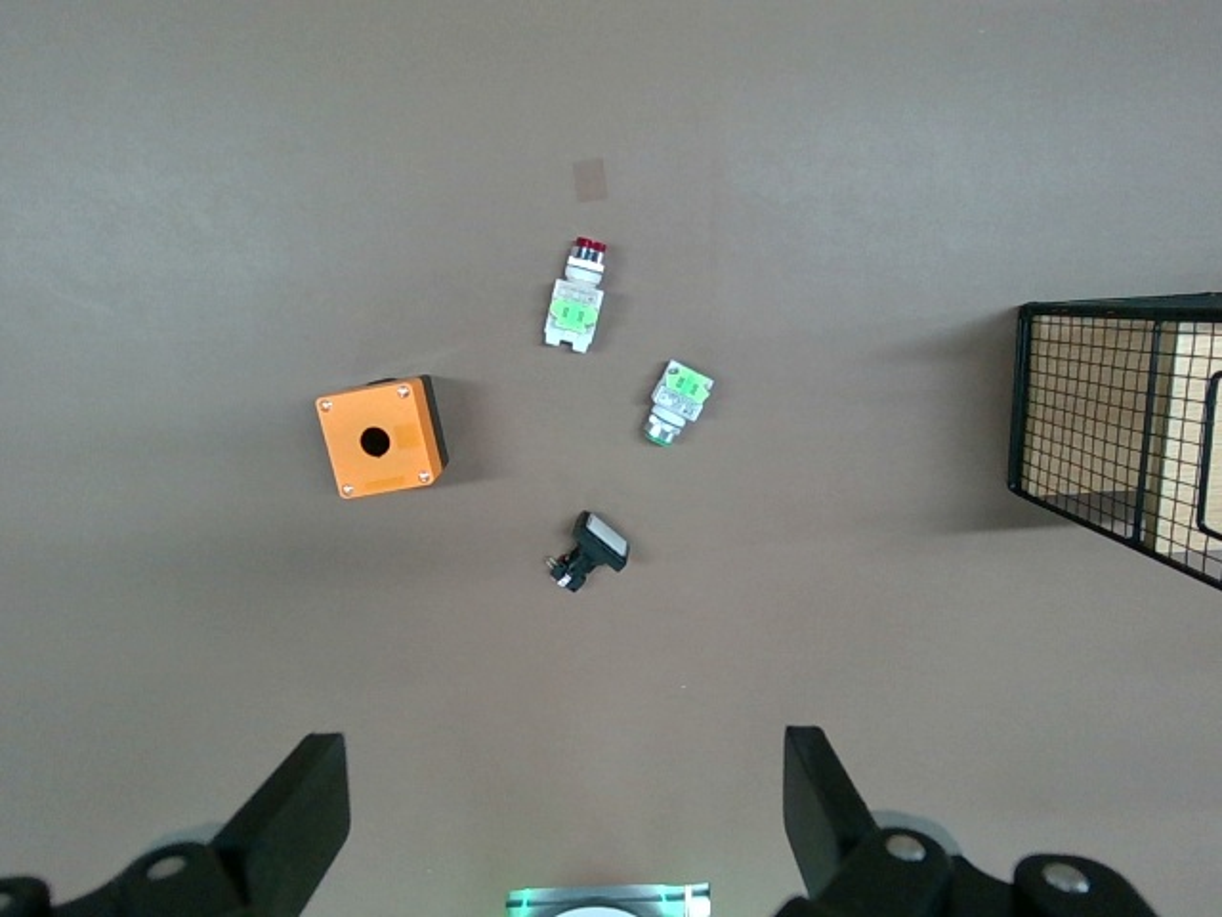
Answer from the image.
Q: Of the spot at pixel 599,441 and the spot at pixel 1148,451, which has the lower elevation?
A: The spot at pixel 599,441
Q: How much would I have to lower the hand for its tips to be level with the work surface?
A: 17.7 inches
